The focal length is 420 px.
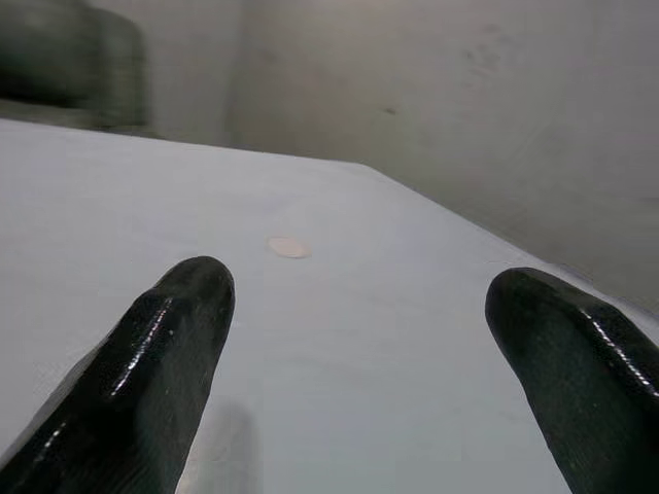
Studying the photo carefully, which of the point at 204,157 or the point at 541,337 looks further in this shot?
the point at 204,157

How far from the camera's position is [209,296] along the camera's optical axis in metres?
0.085

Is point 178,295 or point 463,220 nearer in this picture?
point 178,295

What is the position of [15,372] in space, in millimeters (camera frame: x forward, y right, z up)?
(212, -164, -65)

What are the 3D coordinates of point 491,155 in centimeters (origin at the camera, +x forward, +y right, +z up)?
(85.1, 32.6, 18.5)

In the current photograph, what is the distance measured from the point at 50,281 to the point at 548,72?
2.946ft

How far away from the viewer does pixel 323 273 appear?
1.311ft

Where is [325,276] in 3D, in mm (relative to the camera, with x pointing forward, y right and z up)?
(396, -7, -29)

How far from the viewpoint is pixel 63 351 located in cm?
23.2

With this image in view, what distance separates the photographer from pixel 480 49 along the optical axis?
2.788ft

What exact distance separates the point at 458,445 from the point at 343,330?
11.6cm

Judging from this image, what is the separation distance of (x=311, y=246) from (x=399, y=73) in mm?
689

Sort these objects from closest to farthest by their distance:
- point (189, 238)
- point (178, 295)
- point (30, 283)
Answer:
point (178, 295)
point (30, 283)
point (189, 238)

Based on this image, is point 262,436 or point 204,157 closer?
point 262,436

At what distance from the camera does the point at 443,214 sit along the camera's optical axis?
79.1cm

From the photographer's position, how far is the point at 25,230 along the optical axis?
333mm

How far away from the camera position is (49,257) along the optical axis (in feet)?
1.010

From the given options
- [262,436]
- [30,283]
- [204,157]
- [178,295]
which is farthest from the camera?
[204,157]

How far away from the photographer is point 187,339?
7.3cm

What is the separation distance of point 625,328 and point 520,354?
0.96 inches

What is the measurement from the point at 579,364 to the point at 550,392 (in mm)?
12

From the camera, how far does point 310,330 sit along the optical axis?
0.311 metres

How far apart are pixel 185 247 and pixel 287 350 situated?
0.510 ft
